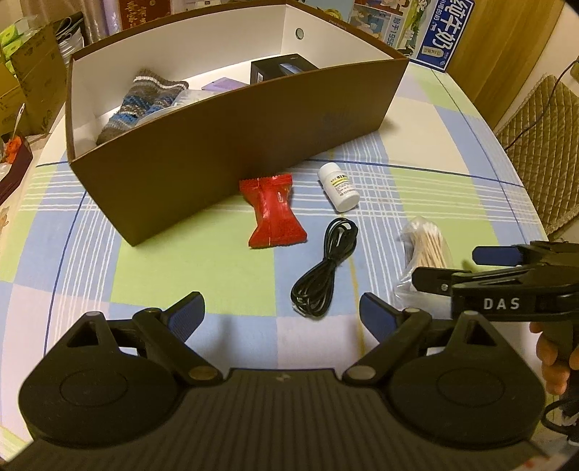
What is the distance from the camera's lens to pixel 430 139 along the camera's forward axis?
1.153 feet

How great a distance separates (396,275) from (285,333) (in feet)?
0.389

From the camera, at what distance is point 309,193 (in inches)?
10.89

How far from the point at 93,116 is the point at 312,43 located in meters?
0.345

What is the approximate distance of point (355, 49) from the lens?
29.0 cm

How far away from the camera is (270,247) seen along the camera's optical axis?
0.792 feet

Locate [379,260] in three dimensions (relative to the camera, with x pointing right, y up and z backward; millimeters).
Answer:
(92, -29, -246)

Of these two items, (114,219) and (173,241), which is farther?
(173,241)

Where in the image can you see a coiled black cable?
(324, 270)

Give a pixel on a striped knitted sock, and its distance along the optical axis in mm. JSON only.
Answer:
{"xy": [145, 99], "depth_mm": 289}

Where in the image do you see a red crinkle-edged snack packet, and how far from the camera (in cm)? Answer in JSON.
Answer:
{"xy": [273, 211], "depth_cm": 22.9}

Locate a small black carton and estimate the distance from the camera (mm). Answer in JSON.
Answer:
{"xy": [279, 68], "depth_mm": 314}

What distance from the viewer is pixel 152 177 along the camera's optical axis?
0.179 metres

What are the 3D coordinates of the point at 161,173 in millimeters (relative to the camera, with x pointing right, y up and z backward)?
(-89, 42, -181)

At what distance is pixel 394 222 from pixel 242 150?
171 mm

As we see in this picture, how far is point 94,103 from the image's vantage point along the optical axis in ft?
0.934

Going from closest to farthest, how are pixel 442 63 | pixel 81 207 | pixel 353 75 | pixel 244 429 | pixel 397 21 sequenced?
pixel 244 429, pixel 353 75, pixel 81 207, pixel 397 21, pixel 442 63

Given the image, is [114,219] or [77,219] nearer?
[114,219]

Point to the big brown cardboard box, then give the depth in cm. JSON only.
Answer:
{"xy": [224, 145], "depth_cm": 20.0}

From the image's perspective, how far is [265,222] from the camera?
22.8 cm

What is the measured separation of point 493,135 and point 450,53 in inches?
9.41

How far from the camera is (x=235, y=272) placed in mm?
226
